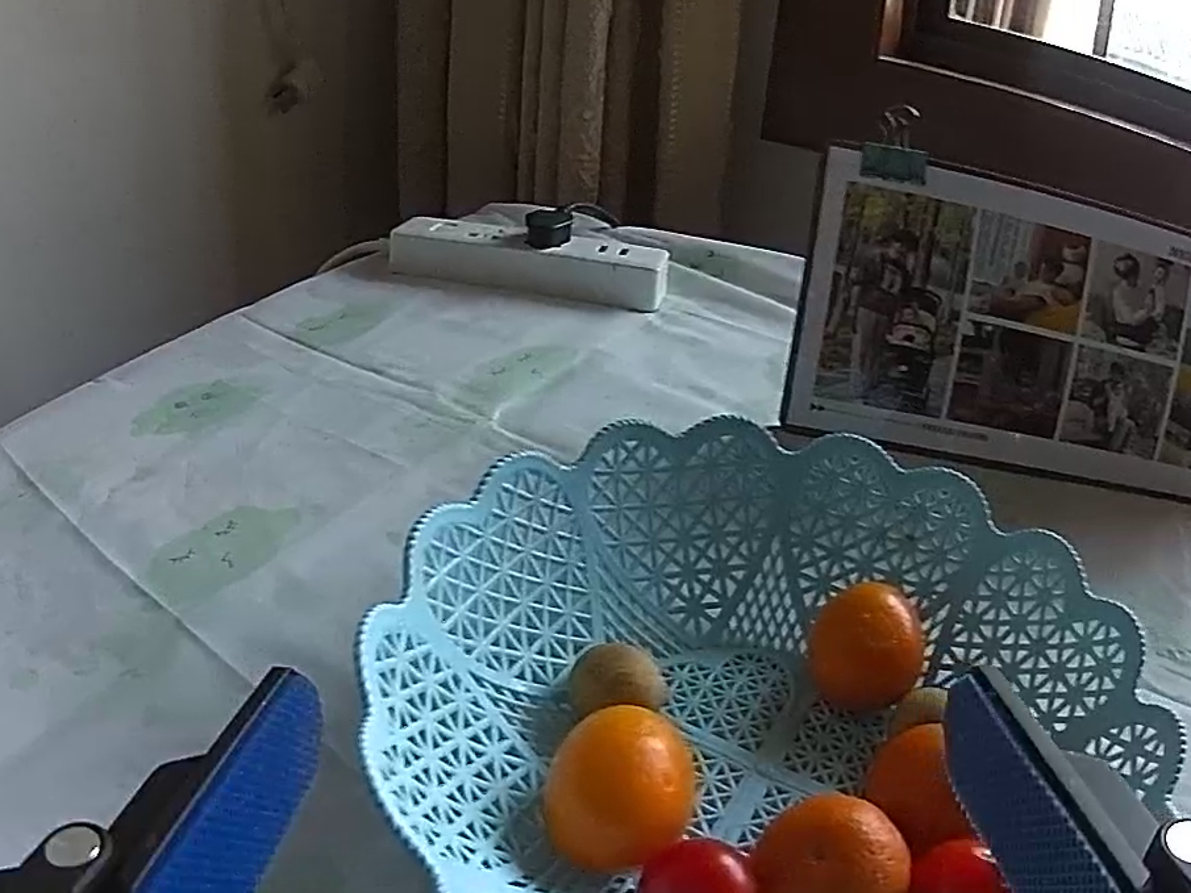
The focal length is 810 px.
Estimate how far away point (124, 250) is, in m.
0.63
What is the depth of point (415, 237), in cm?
51.7
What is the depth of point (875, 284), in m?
0.37
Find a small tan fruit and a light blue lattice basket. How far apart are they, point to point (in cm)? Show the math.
Small tan fruit: at (608, 675), depth ≈ 22.0 cm
Light blue lattice basket: at (703, 545), depth ≈ 27.8 cm
Gap across the image ≈ 4.4 cm
Depth gap = 27.8 - 22.0 = 5.8 cm
Total distance = √(gap across the image² + depth gap²) = √(4.4² + 5.8²) = 7.3 cm
